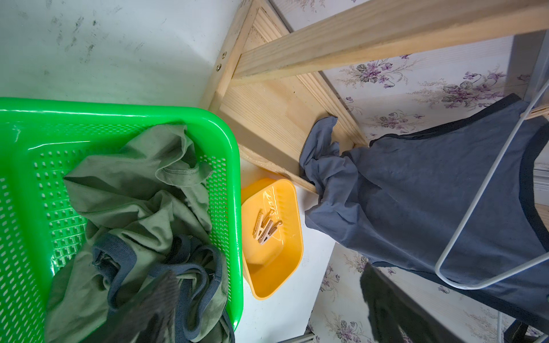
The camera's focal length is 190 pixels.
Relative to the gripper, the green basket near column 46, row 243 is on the left.
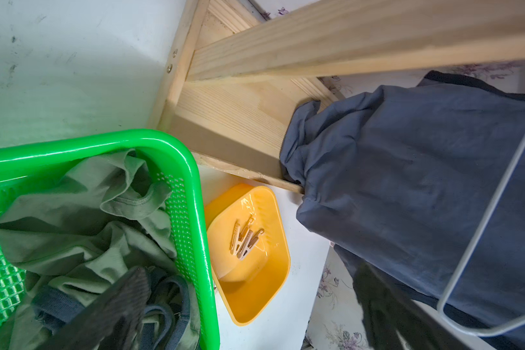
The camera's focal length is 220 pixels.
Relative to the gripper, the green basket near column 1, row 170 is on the left.
